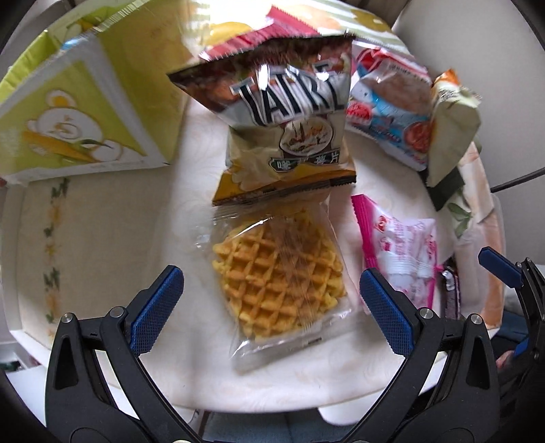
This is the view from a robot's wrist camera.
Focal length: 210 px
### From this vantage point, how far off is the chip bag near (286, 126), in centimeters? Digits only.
9.6

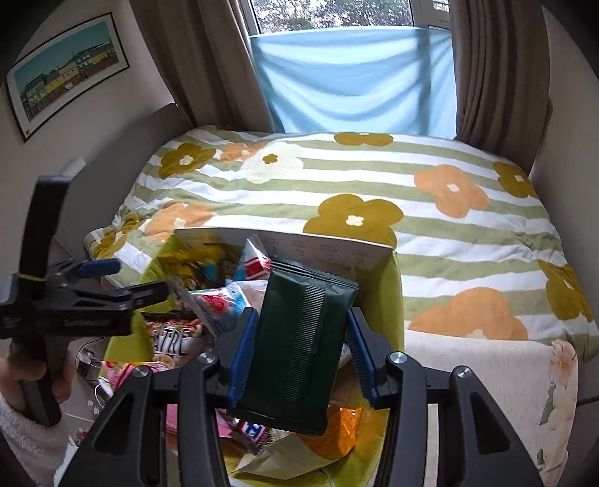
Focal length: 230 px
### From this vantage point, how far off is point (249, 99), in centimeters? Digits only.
109.1

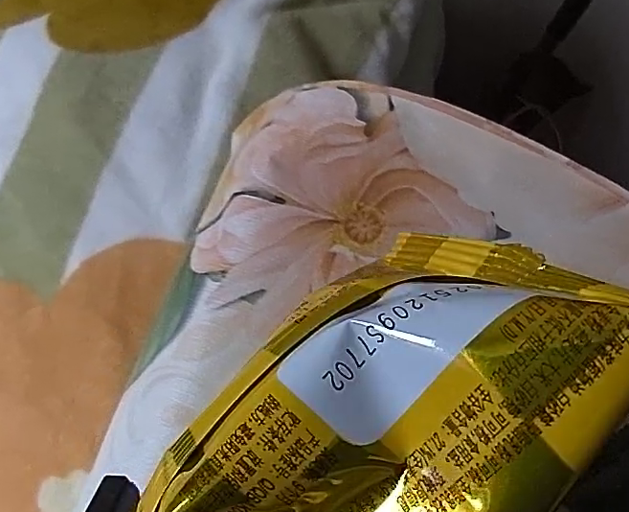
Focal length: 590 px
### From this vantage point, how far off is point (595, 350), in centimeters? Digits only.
7.6

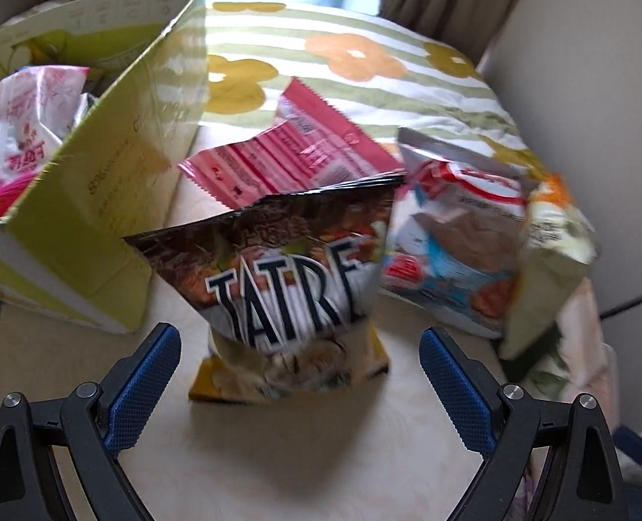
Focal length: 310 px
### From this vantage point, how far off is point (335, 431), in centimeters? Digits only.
16.0

